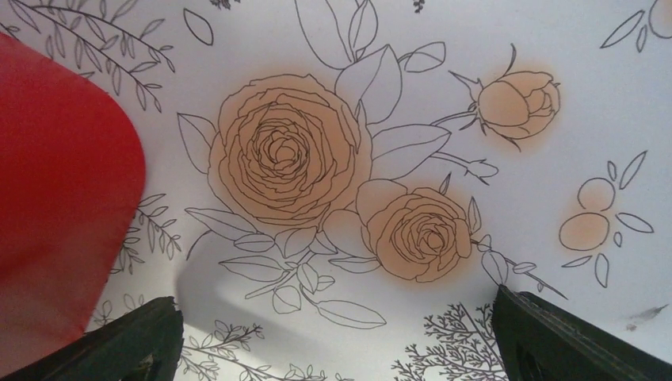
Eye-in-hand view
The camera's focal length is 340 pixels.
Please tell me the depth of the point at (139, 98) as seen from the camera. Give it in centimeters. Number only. 8.3
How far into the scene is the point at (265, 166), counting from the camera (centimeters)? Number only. 8.7
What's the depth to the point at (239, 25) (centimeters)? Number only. 7.8
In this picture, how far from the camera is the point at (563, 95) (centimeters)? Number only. 8.0
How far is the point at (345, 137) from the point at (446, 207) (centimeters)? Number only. 3.2
